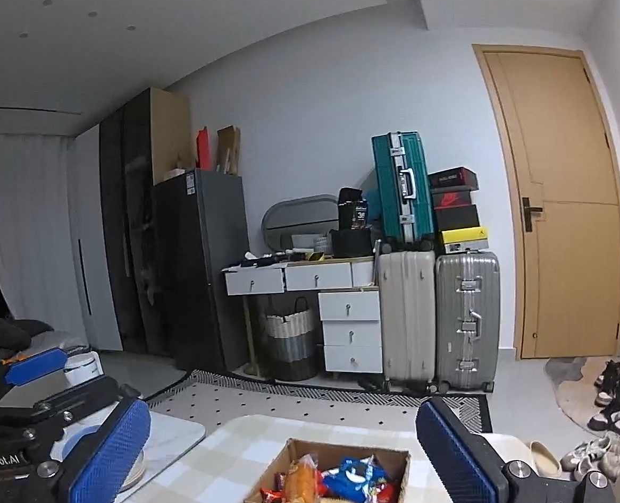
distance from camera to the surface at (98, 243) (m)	2.83
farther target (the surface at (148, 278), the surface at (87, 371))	surface at (148, 278)
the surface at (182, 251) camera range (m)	2.38
